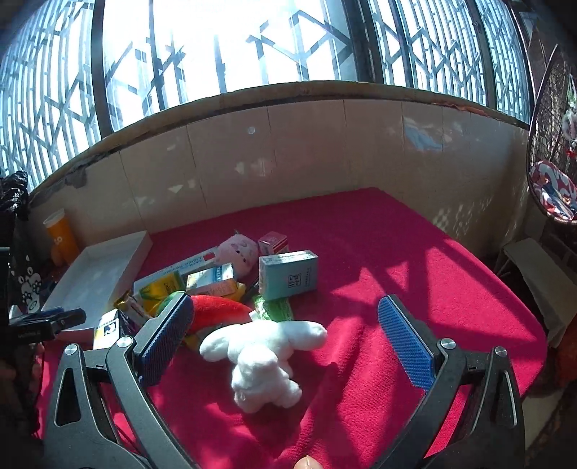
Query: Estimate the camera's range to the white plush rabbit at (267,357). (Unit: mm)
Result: Its depth is about 159 mm.
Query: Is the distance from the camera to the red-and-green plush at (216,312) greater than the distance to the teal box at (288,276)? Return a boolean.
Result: false
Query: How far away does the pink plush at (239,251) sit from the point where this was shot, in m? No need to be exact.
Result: Looks like 0.33 m.
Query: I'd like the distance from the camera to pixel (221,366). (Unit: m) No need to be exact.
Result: It's about 0.21 m away.
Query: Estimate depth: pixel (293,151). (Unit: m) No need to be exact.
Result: Roughly 0.52 m.
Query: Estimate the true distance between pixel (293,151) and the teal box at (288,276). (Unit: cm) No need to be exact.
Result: Just about 36 cm.
